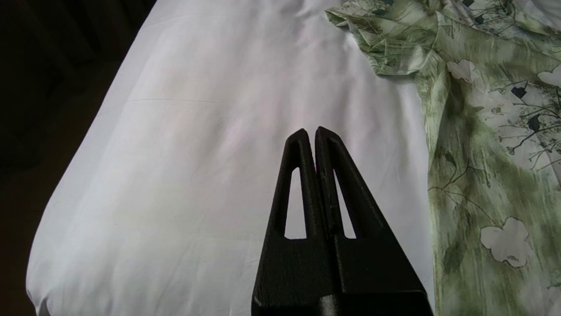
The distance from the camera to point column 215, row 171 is 30 centimeters.
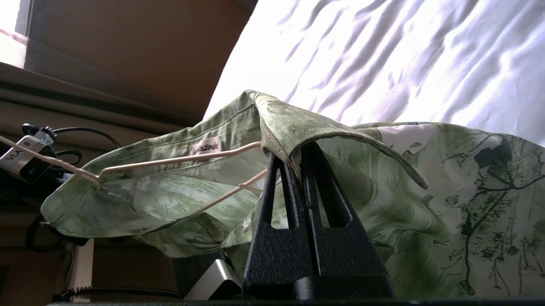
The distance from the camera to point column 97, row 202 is 26 centimeters.
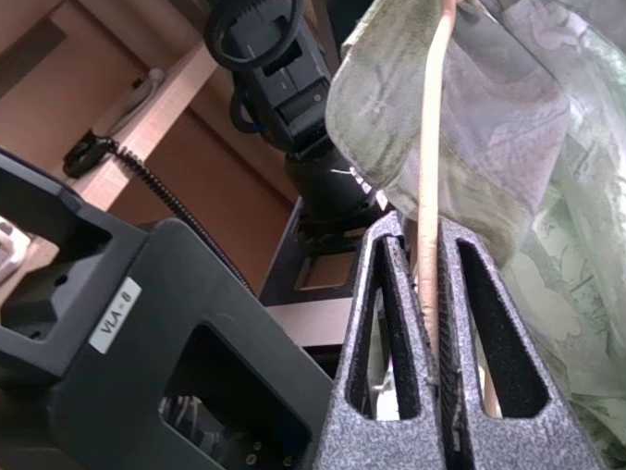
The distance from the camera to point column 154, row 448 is 31 centimeters.
